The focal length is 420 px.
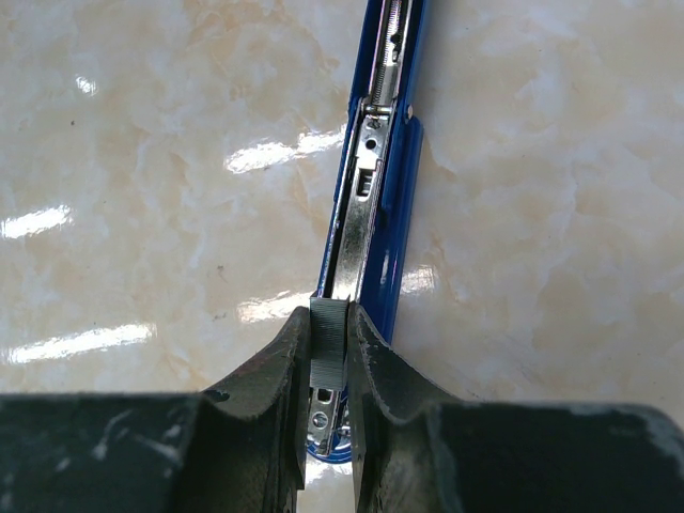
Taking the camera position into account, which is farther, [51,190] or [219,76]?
[51,190]

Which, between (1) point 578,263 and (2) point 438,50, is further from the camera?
(2) point 438,50

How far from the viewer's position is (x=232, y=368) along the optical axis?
0.654ft

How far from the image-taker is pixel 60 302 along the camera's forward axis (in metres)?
0.230

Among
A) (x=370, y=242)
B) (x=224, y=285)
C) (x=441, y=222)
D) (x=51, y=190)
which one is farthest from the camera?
(x=51, y=190)

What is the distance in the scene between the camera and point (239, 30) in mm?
218

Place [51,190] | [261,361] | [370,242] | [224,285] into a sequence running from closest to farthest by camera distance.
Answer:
1. [261,361]
2. [370,242]
3. [224,285]
4. [51,190]

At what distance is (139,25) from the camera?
236mm

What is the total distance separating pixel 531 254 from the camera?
170 millimetres

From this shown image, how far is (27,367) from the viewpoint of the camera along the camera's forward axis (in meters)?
0.232

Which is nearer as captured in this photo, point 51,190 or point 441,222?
point 441,222

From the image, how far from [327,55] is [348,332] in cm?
14.4

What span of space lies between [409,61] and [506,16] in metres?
0.055

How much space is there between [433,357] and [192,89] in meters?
0.183

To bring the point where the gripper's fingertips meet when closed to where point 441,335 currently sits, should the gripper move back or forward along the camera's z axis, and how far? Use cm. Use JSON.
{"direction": "forward", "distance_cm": 2.7}

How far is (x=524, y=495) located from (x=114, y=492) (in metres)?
0.029

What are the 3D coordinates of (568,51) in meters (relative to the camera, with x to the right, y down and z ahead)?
(0.095, -0.088, 0.174)

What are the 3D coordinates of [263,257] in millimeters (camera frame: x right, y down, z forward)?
(-38, -1, 201)

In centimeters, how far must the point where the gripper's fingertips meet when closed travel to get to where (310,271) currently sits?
4.8

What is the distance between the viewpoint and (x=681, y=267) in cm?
15.6

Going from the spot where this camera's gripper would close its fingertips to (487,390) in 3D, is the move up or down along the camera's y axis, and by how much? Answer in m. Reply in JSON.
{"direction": "down", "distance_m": 0.033}

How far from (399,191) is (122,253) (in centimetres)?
15.2

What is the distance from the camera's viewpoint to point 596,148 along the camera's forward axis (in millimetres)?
167

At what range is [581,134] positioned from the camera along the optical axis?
0.169 meters

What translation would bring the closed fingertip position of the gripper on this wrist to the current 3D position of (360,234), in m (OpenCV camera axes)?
(0.011, -0.030, 0.011)

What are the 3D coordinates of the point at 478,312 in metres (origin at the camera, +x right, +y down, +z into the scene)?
(0.056, 0.022, 0.173)

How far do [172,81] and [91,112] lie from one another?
0.055 meters
